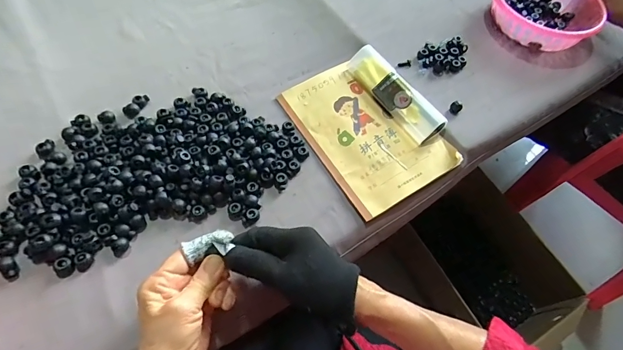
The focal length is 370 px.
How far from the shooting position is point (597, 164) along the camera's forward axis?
64.0 cm

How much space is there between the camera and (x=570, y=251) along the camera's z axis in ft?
3.145

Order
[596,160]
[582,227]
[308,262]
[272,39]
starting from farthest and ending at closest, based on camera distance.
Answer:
[582,227] → [596,160] → [272,39] → [308,262]

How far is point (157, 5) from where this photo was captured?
586 millimetres

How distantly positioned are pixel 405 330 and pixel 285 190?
0.645ft

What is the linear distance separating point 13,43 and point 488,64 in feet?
2.175

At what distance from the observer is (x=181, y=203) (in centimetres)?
40.0

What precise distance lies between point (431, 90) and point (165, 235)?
37.2 centimetres

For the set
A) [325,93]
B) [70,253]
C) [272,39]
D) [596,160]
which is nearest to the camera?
[70,253]

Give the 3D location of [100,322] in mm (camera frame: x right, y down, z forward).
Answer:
(-188, 132, 355)

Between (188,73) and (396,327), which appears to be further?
(188,73)

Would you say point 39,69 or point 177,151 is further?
point 39,69

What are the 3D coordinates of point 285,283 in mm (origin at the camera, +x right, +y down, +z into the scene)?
(-21, 91, 318)

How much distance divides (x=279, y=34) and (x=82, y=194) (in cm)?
33.4

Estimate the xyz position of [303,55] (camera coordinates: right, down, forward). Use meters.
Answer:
(-0.010, -0.173, 0.534)

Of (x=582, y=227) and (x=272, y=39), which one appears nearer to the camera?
(x=272, y=39)

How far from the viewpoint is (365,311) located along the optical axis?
0.318 metres

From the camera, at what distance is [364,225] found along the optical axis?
1.350 ft

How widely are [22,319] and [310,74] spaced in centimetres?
40.4

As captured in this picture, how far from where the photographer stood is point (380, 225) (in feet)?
1.368

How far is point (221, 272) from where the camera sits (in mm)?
339

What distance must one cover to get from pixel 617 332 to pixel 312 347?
3.704ft

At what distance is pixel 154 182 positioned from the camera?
0.403m
